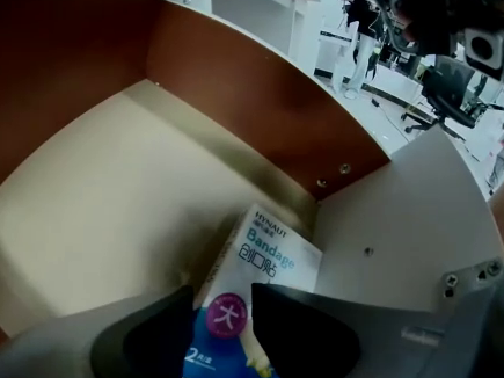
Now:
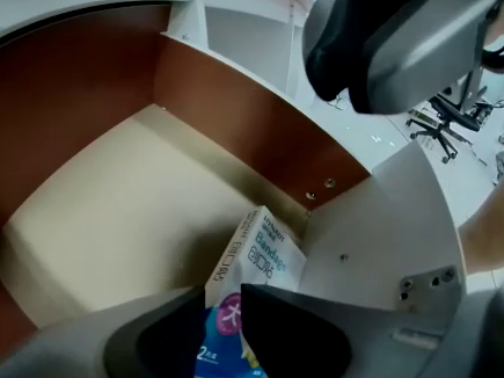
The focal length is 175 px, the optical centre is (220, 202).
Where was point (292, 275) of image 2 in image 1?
[305, 272]
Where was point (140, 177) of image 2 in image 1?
[129, 159]
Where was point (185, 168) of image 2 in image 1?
[182, 149]
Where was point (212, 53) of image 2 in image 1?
[218, 18]
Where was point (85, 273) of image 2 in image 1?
[61, 272]
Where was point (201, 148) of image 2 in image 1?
[200, 128]
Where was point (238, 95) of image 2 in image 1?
[245, 66]
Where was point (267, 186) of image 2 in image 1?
[273, 171]
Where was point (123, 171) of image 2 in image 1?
[109, 150]
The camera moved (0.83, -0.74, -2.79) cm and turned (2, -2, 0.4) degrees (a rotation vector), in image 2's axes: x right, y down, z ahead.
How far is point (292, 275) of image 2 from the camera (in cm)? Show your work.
In image 1: (305, 272)
Lens distortion: too large to triangulate
Estimated depth ≈ 16.1 cm
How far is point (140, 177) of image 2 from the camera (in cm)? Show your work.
In image 1: (129, 159)
Lens distortion: too large to triangulate
Estimated depth ≈ 17.9 cm
